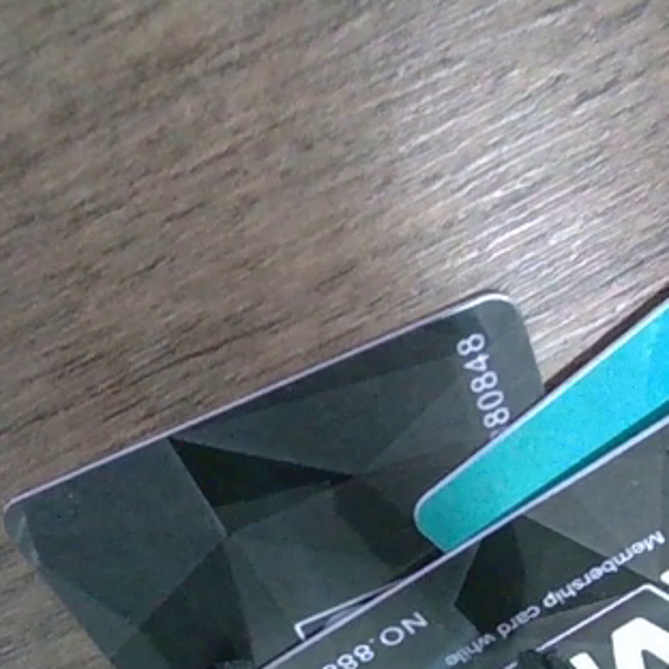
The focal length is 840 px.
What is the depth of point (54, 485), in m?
0.080
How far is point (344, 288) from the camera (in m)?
0.076
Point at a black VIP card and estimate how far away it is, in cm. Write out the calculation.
Pixel: (213, 543)
Endpoints: (72, 610), (514, 417)
Apparent size = √((514 − 72)² + (610 − 417)²) = 482 px
Actual size ≈ 5.0 cm
Distance = focal length × actual size / apparent size = 840 × 5.0 / 482 = 8.7 cm
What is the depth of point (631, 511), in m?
0.095
